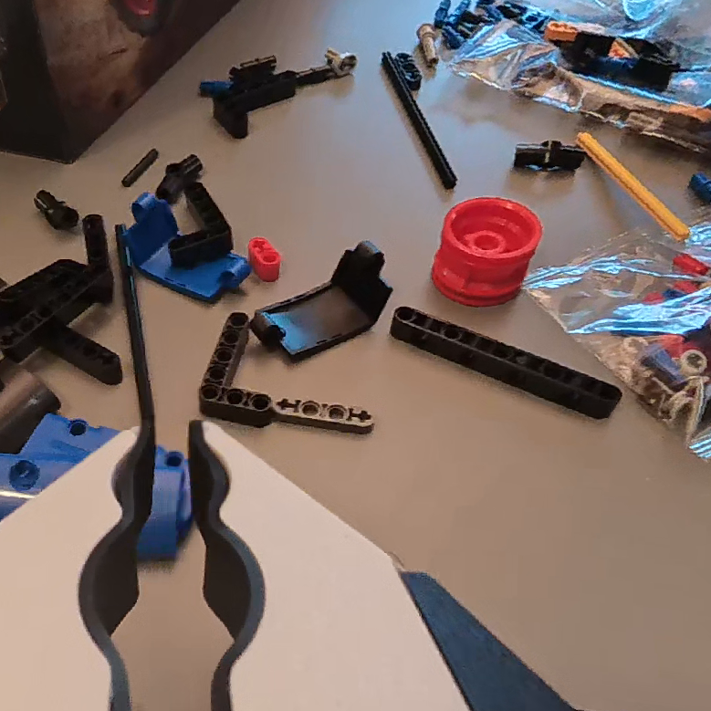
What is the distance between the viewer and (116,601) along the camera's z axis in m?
0.095

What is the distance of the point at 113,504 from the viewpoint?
0.331 ft

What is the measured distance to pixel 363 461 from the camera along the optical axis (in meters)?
0.224

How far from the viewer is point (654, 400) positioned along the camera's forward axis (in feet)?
0.814

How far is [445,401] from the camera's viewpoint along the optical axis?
0.801 feet

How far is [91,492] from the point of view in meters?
0.103

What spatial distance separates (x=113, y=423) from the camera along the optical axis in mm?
223

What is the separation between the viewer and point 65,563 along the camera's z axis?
8.7cm

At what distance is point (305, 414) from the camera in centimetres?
23.2
